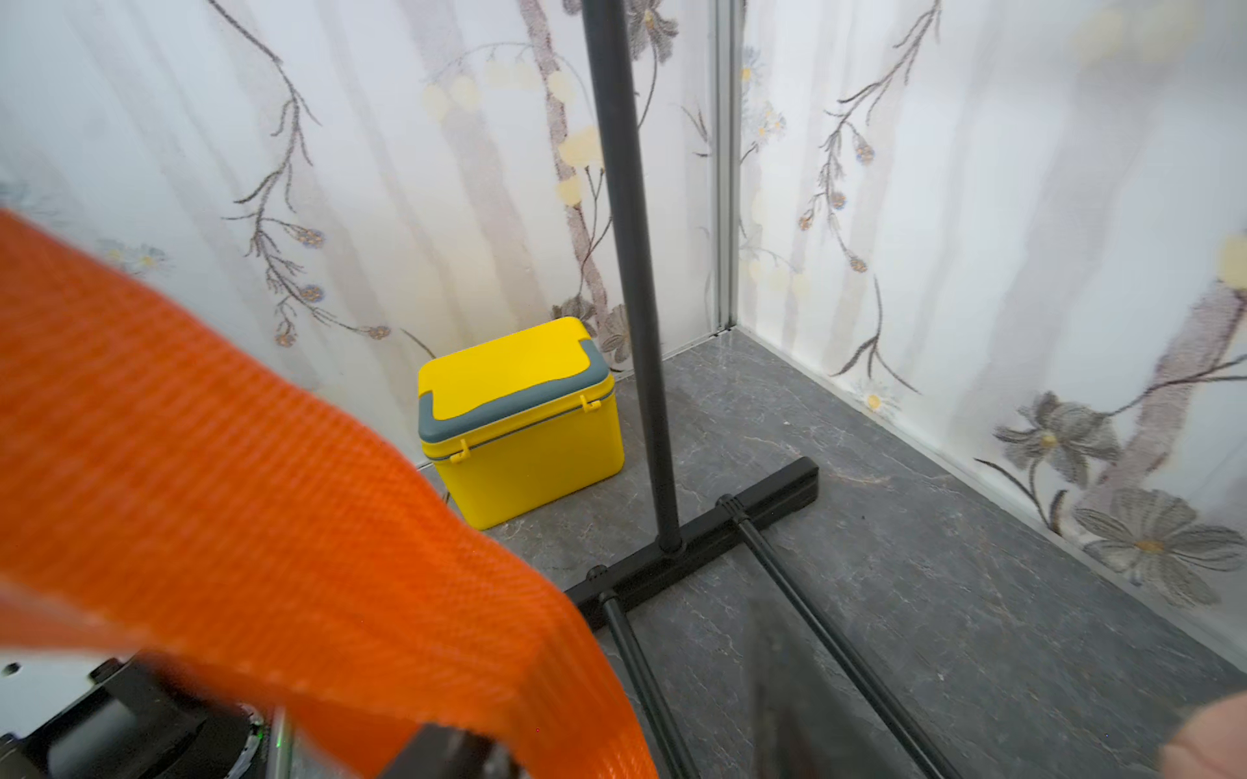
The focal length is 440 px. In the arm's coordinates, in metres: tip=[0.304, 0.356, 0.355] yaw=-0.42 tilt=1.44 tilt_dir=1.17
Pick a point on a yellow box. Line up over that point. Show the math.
Yellow box: pixel (519, 419)
Spot straight below the gripper: below the picture
Gap right in the picture: about -0.147 m
Gap up in the picture: about 0.320 m
Picture right, in the arm's axes = (cos(yaw), sin(yaw)) = (cos(-0.42), sin(-0.42)) = (0.913, -0.408)
Picture up, in the arm's axes = (-sin(yaw), cos(yaw)) = (0.408, 0.913)
Move = gap right * picture right + gap up * picture up = -0.147 * (0.913, -0.408) + 0.320 * (0.408, 0.913) = (-0.004, 0.352) m
Target = tip + move = (0.304, 0.356) + (-0.004, 0.352) = (0.300, 0.708) m
Distance to move = sqrt((-0.004)^2 + 0.352^2) = 0.352 m
Lined up before moving (within 0.02 m)? 0.352 >= 0.02, so no
